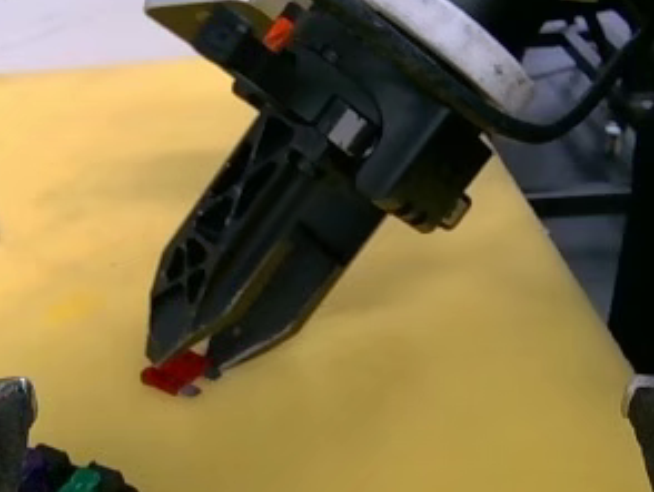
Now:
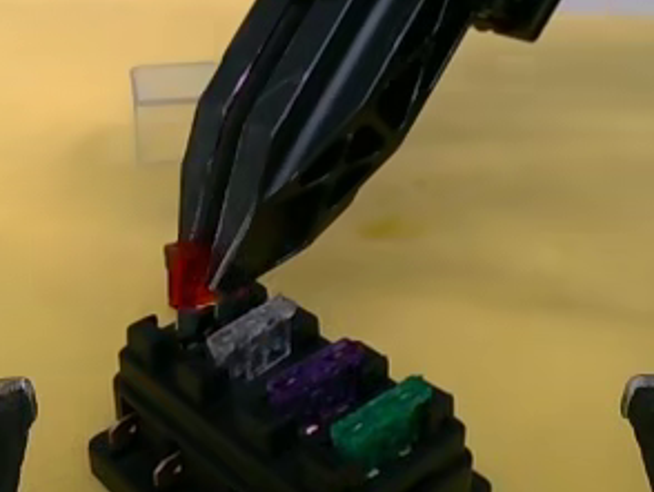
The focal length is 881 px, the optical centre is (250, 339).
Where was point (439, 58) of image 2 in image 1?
moved
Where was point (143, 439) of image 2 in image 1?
out of view
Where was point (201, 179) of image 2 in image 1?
moved
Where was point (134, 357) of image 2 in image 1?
out of view
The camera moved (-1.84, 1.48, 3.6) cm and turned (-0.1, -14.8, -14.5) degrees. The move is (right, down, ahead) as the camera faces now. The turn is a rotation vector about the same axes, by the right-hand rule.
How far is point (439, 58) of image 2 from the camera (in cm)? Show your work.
In image 1: it moved, so can't triangulate
Depth: about 15.1 cm
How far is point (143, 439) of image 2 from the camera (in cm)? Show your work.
In image 1: out of view, so can't triangulate
Depth: about 15.3 cm
